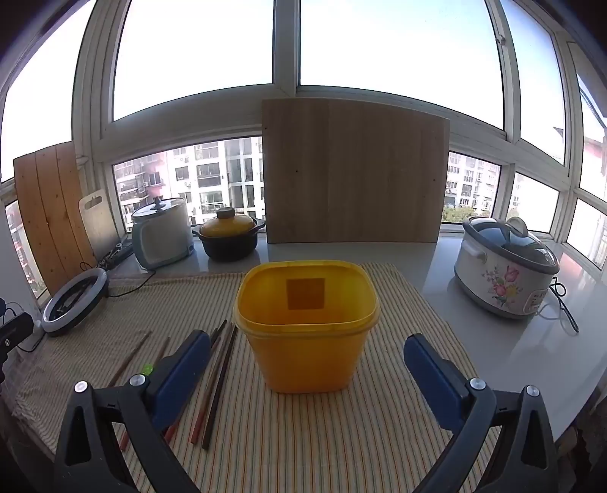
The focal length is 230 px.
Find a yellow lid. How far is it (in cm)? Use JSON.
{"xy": [228, 223], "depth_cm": 55.5}
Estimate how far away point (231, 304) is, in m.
0.429
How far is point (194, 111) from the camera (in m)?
0.504
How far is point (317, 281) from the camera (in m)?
0.299
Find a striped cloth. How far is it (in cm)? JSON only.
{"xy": [374, 435], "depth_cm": 21.3}
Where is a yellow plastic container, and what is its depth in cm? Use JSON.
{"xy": [306, 317], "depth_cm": 32.2}
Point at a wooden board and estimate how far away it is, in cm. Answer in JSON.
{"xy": [351, 170], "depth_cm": 58.3}
